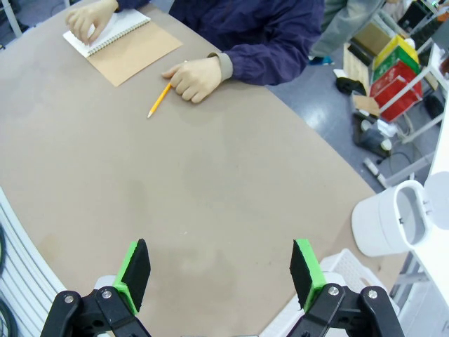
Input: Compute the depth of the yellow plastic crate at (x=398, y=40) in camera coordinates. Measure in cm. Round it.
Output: 179 centimetres
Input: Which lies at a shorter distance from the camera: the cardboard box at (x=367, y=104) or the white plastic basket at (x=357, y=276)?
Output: the white plastic basket
